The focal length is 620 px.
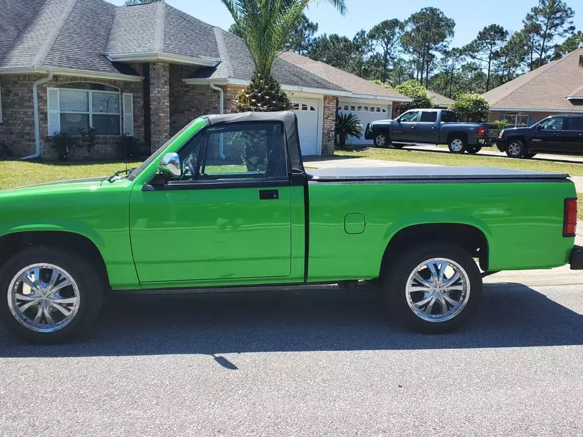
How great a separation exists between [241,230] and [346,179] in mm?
957

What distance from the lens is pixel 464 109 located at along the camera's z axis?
3892 centimetres

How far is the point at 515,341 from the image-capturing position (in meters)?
5.16

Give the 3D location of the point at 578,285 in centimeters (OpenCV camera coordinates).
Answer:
(326, 77, 705)

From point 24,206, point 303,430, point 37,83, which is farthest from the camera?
point 37,83

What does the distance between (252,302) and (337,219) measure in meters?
1.71

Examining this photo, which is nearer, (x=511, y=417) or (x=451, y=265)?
(x=511, y=417)

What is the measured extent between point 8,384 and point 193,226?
1.71 metres

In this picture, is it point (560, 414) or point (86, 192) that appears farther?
point (86, 192)

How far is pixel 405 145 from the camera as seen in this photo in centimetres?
3148

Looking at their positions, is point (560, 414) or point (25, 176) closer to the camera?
point (560, 414)

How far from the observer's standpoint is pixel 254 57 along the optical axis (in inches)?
670

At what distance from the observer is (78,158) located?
19515 mm

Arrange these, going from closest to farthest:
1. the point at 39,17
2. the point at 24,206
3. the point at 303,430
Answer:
the point at 303,430 → the point at 24,206 → the point at 39,17

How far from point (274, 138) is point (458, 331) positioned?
230 centimetres

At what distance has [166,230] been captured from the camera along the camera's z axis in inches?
191

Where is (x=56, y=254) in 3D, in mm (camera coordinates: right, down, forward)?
(-1850, 285, 4822)

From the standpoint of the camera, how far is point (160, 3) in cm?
2397

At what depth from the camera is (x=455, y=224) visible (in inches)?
207

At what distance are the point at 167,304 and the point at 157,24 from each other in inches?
715

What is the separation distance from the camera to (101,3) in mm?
24273

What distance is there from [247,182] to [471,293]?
2095mm

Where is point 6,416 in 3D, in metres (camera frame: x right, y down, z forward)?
(-1.73, 1.20, 3.73)
